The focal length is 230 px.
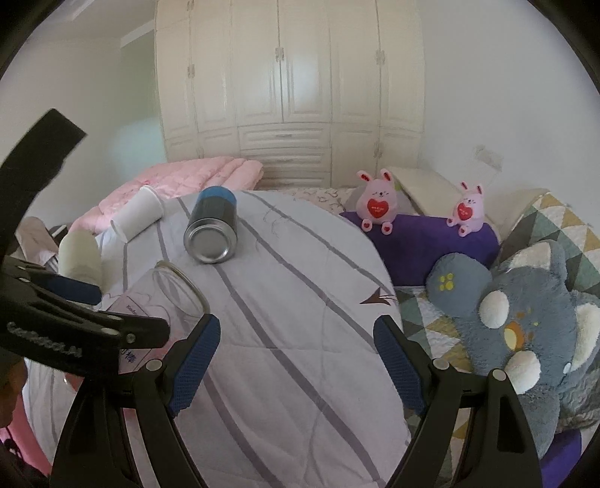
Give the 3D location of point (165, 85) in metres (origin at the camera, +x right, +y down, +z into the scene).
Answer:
(-1.215, -1.611, 1.447)

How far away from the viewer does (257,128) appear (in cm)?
172.3

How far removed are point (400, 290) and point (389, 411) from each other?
1.922 feet

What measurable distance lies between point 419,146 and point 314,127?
925 mm

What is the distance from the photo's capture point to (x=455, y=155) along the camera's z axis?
110.6 centimetres

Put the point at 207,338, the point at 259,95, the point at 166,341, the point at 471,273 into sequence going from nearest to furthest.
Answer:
the point at 207,338 → the point at 166,341 → the point at 471,273 → the point at 259,95

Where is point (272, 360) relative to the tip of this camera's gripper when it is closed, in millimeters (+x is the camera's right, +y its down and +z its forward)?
(-19, 43, 38)

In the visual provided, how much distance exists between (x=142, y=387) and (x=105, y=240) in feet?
1.41

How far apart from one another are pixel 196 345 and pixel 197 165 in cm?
150.9

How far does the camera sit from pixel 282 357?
170mm

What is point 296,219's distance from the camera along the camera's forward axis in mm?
346

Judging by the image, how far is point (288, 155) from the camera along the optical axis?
1.85 meters

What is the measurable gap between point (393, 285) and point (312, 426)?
60.1 cm

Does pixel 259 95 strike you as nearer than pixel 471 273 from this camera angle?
No

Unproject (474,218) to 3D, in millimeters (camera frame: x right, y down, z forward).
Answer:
(527, -116, 528)

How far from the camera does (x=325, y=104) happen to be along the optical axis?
1553 mm

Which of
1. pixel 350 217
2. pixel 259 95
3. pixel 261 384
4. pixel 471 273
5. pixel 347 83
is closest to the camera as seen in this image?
pixel 261 384

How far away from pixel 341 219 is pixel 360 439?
0.955 feet

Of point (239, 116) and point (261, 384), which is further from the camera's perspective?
point (239, 116)

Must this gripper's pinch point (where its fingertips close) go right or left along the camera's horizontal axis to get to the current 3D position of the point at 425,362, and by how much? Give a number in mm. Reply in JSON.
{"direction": "right", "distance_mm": 47}

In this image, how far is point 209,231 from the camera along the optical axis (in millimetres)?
244

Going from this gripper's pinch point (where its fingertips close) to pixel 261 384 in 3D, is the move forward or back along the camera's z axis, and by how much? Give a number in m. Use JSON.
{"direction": "forward", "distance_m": 0.021}

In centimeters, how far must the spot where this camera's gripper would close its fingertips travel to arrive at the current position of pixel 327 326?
7.2

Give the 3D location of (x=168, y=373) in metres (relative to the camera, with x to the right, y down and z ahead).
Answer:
(-0.045, 0.041, 0.065)

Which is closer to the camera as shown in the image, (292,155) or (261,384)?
(261,384)

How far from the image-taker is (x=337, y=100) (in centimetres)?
151.6

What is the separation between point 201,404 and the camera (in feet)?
0.44
